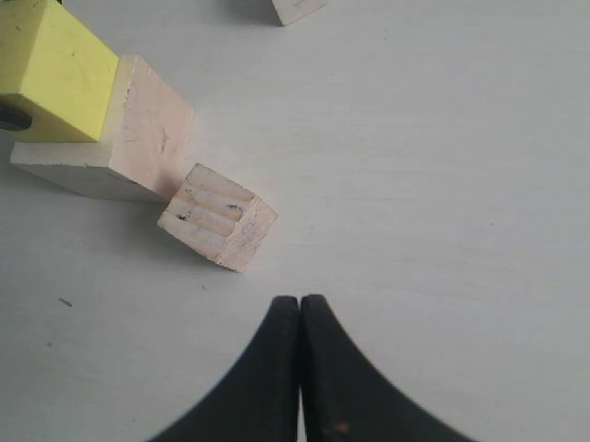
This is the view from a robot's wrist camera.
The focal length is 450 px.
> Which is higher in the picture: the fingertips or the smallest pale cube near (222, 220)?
the smallest pale cube near (222, 220)
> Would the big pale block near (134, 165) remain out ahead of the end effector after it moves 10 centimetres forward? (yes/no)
yes
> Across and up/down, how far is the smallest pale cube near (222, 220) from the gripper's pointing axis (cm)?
4 centimetres left, 4 centimetres down
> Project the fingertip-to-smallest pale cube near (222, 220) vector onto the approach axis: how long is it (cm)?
roughly 16 centimetres
